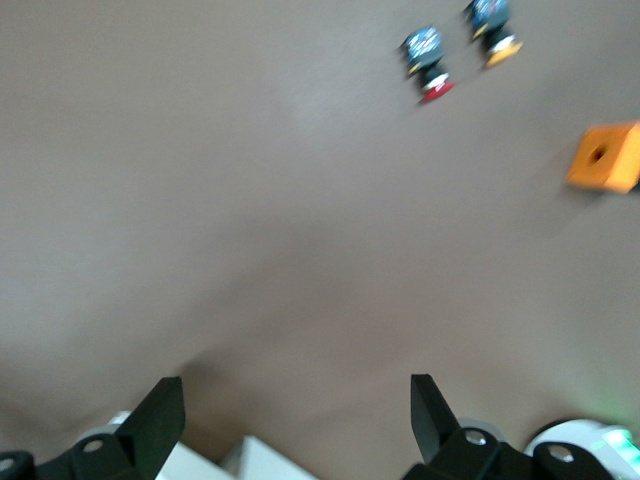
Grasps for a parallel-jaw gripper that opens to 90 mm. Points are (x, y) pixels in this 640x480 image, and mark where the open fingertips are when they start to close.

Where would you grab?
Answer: [[402, 77], [445, 57]]

